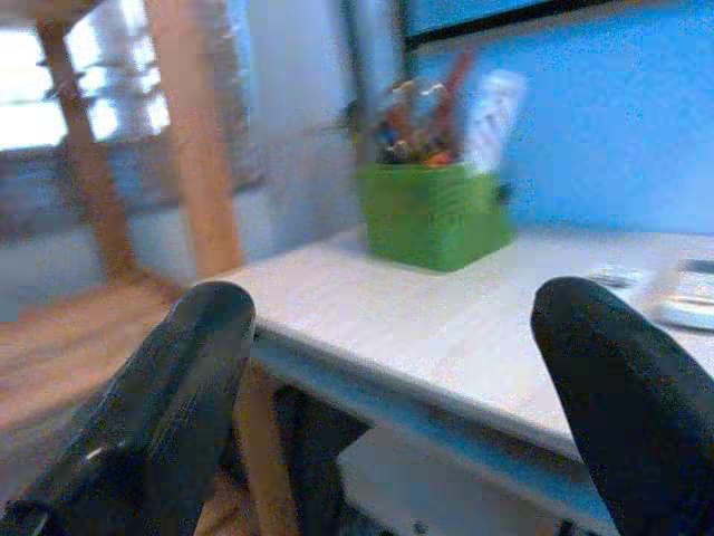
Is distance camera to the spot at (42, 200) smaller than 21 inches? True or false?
False
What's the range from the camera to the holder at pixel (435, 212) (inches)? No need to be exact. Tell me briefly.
Maybe 20 inches.
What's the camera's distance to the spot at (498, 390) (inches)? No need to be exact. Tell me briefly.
Estimated at 12 inches.
